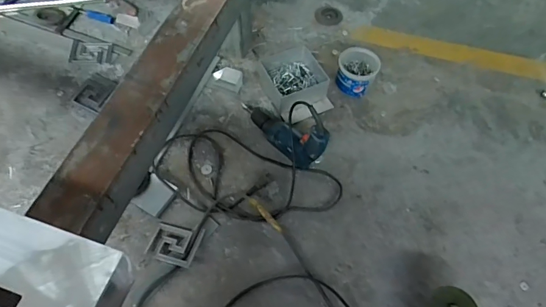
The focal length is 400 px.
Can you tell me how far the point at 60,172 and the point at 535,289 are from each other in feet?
3.573

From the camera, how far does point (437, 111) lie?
3.818ft

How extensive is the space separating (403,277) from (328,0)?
0.931 m

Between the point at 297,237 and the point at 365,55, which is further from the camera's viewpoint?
the point at 365,55

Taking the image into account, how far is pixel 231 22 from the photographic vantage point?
75.9 centimetres

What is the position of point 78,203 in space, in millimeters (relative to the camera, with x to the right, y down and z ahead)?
(-250, 65, 512)

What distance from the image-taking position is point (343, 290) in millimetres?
917

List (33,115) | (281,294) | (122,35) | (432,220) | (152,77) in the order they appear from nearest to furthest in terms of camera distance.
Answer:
(152,77) < (281,294) < (432,220) < (33,115) < (122,35)

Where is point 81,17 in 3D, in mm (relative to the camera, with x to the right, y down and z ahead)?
(-626, -446, 1304)

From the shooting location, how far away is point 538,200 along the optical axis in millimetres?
1069

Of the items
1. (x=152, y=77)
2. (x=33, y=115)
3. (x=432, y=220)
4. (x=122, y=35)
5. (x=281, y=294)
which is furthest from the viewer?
(x=122, y=35)

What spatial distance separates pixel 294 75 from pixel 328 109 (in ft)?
0.472

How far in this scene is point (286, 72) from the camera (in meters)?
1.180

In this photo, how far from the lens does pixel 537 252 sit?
102.2 centimetres

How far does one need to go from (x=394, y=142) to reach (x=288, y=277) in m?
0.481

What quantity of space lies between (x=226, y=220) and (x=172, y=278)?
0.603 ft

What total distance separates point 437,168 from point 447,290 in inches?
13.87

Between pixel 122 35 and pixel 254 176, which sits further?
pixel 122 35

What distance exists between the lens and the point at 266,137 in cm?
106.3

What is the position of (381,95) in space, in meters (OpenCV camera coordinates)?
(0.322, -0.172, 1.179)

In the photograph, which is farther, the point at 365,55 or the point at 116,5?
the point at 116,5

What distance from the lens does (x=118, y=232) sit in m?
0.947

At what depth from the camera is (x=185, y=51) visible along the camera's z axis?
0.647m
